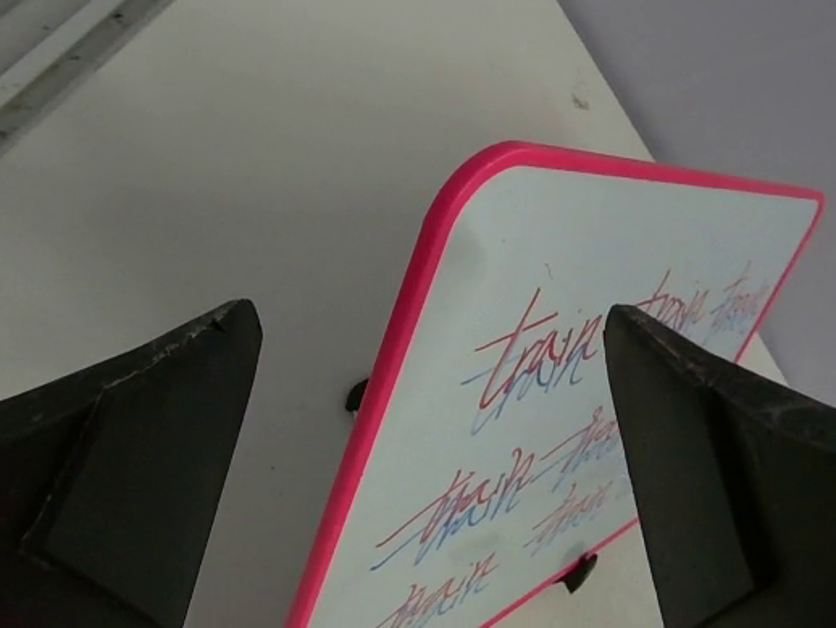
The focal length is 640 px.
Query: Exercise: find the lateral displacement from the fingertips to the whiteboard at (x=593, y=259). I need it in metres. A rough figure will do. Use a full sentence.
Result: The horizontal offset in the image from the tool tip to the whiteboard at (x=593, y=259) is 0.06 m to the right.
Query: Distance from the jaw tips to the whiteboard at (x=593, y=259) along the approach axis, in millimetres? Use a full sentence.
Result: The fingertips would draw level with the whiteboard at (x=593, y=259) after a forward move of 59 mm.
